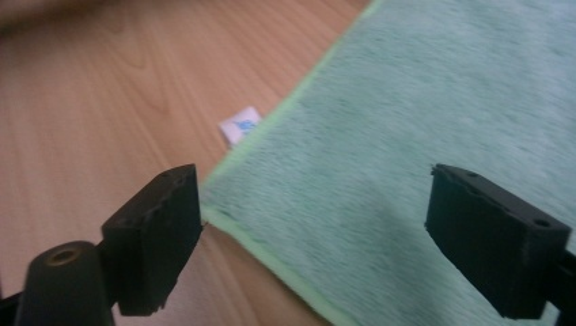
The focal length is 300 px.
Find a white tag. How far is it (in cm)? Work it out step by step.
Pixel: (241, 124)
Edge pixels: (225, 135), (258, 116)
Size in pixels = sqrt((258 - 225)**2 + (135 - 116)**2) = 38 px
Real size ~ 2.0 cm
Distance = focal length * real size / size in pixels = 300 * 2.0 / 38 = 15.8 cm
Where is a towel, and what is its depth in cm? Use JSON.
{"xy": [440, 86], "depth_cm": 15.2}
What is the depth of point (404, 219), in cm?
12.5
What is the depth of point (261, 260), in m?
0.124
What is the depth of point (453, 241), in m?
0.083
